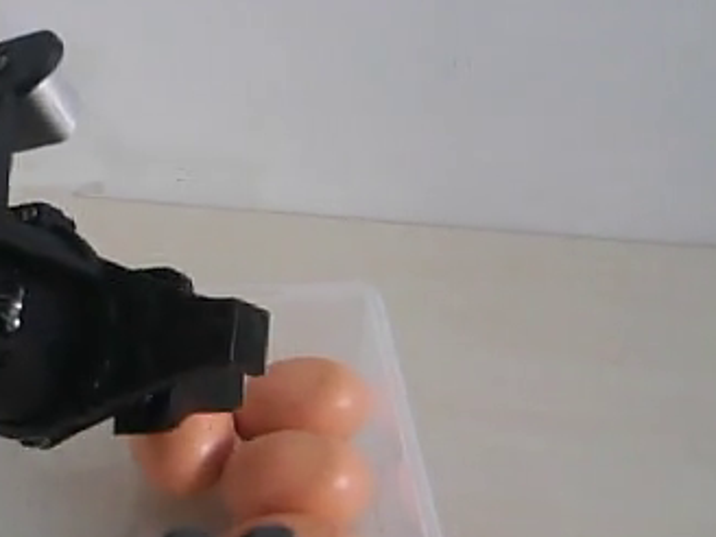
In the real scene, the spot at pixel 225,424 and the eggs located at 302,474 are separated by 0.044 m, point to point.
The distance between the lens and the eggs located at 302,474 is 0.414 m.
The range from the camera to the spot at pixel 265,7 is 0.562 m.
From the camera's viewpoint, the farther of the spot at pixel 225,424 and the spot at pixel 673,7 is the spot at pixel 673,7.
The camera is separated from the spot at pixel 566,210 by 0.630 m.
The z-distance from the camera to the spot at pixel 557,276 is 0.609 m.
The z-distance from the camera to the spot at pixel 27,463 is 0.462 m.
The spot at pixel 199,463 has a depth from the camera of 0.425 m.
